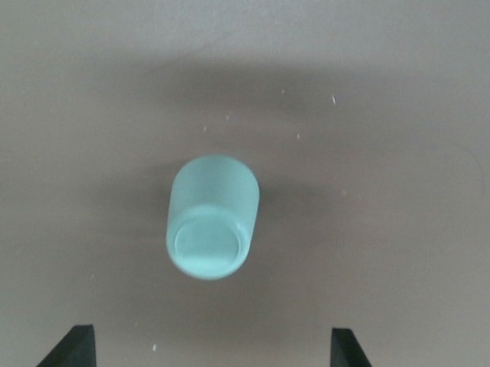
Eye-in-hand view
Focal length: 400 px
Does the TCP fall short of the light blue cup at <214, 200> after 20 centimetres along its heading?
No
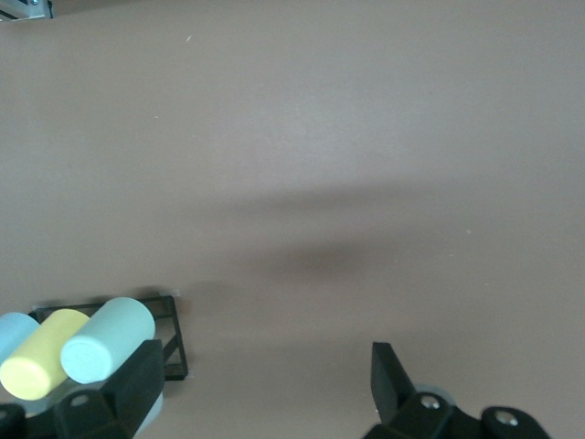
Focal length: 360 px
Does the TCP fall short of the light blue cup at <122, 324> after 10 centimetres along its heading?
Yes
